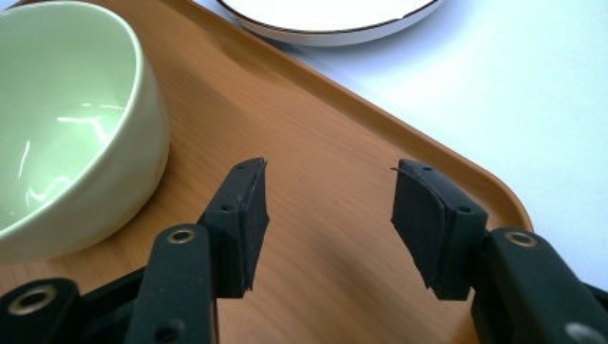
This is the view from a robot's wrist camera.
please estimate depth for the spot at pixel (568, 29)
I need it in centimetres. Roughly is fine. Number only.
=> 20
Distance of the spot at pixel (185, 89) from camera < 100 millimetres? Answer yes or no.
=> No
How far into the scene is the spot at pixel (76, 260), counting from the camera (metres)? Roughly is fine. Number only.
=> 0.16
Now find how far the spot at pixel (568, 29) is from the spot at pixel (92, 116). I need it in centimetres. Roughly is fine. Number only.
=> 32
